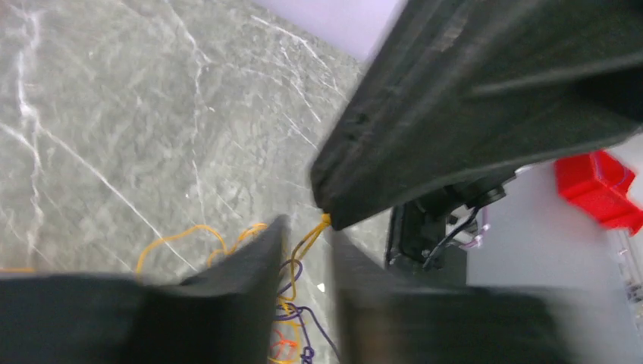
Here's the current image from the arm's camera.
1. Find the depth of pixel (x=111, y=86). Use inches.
15.2 inches
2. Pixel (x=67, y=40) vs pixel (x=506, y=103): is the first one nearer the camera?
No
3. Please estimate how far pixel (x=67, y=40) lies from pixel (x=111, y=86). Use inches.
3.2 inches
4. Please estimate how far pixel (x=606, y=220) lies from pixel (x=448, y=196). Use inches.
18.8 inches
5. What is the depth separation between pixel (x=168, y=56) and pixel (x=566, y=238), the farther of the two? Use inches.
6.5 inches
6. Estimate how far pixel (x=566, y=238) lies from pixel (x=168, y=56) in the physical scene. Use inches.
29.1 inches
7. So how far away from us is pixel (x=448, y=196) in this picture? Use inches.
17.1 inches
